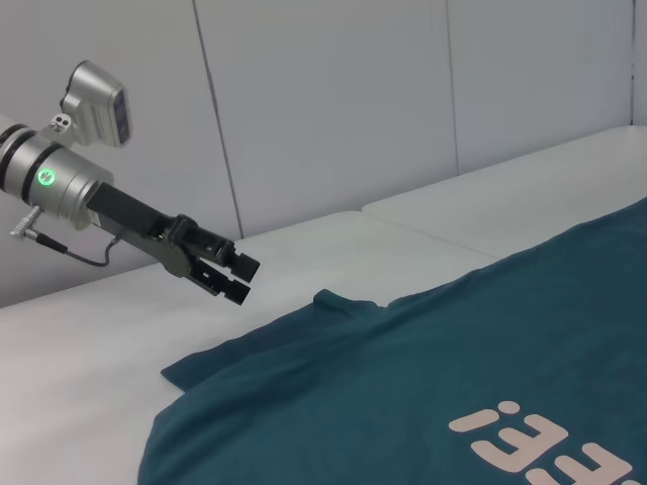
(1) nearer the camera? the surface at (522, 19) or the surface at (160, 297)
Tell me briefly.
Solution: The nearer one is the surface at (160, 297).
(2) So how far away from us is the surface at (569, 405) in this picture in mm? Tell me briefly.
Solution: Looks like 403 millimetres.
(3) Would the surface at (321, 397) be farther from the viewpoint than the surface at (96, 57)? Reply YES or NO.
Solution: NO.
